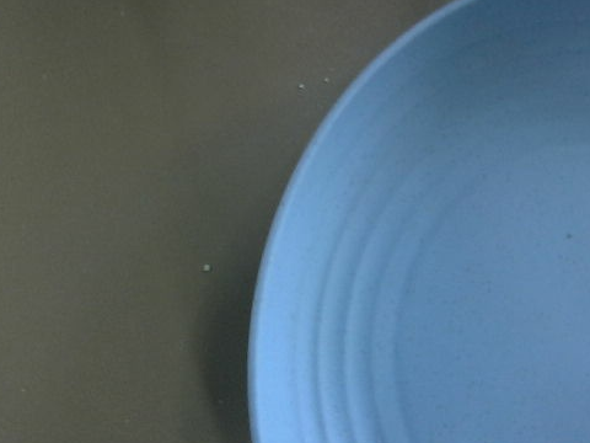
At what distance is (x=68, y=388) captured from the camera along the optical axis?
15.6 cm

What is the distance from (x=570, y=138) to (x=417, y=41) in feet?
0.217

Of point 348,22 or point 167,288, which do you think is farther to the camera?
point 348,22

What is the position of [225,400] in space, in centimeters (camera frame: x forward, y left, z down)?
(16.3, 2.0, 5.2)

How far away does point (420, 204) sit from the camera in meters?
0.175

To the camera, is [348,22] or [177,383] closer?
[177,383]

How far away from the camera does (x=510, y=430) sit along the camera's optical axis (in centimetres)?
17.1

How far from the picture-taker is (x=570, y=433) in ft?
0.569

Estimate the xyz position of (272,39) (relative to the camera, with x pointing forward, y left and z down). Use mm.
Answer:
(181, 7, -56)

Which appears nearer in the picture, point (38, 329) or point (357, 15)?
point (38, 329)

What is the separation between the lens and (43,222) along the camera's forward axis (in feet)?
0.530

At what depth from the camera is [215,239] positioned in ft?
0.554

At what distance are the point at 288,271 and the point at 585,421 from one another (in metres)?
0.106

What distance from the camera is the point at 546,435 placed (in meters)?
0.172

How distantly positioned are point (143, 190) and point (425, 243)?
86 mm

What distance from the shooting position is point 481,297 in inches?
6.92

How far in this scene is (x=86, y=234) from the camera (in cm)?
16.3

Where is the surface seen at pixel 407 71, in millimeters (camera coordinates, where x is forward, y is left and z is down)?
(160, -31, -41)

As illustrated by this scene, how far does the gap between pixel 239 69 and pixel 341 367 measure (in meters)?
0.094

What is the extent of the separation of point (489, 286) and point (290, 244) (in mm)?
69

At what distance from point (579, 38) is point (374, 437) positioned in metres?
0.134
